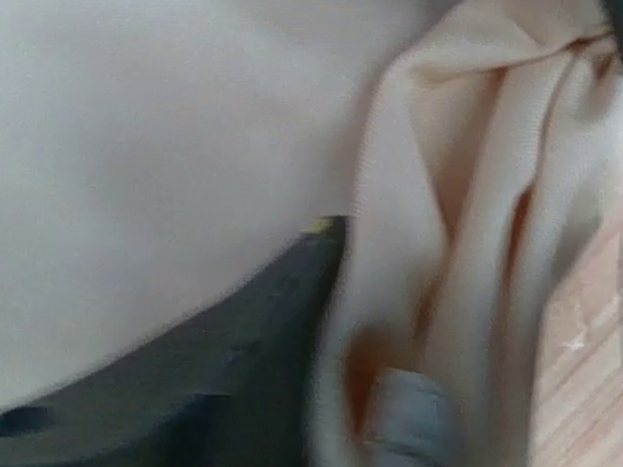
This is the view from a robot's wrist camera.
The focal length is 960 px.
Q: Point (178,250) is less than 10 centimeters from camera, true? Return a boolean.
A: false
Q: Point (426,265) is less than 30 centimeters from camera, true? Return a boolean.
A: true
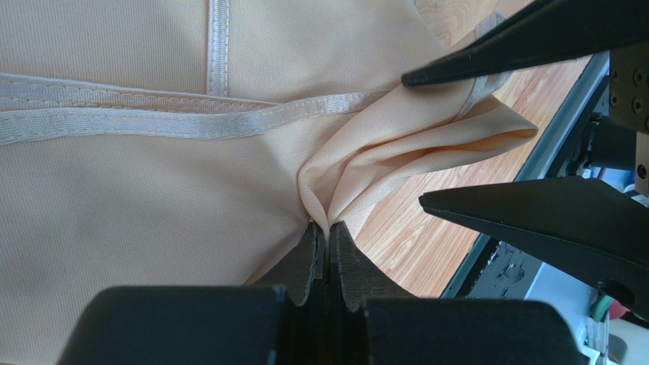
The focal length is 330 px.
Q: The thin peach-tan cloth napkin at (137,197) is less than 20 centimeters from camera, true? Return a boolean.
A: true
Q: Point (222,190) is less than 7 centimeters from camera, true? Return a boolean.
A: false
